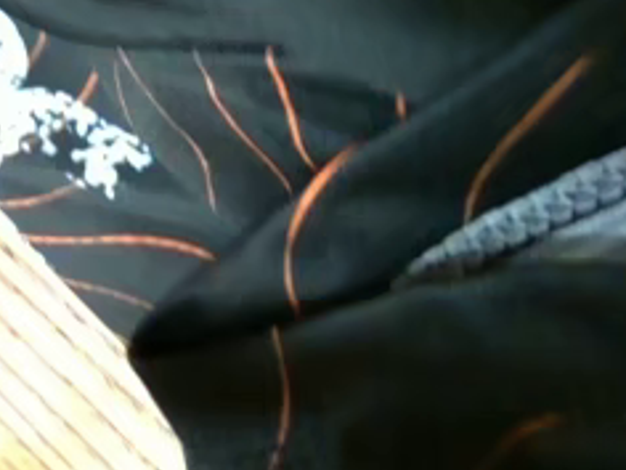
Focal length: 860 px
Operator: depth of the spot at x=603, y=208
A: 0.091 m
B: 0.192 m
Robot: A
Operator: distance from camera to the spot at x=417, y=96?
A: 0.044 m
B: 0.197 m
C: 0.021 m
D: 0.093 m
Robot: D
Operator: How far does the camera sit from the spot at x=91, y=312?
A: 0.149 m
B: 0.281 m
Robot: A
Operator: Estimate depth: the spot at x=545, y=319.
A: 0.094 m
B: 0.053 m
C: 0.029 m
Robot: A
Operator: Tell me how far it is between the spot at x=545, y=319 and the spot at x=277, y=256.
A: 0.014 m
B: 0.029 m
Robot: B
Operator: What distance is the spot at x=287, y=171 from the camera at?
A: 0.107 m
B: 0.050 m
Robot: A
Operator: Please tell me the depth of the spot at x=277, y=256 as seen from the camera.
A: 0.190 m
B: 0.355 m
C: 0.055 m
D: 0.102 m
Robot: D
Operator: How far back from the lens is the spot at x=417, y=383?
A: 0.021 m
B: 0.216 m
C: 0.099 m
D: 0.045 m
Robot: C
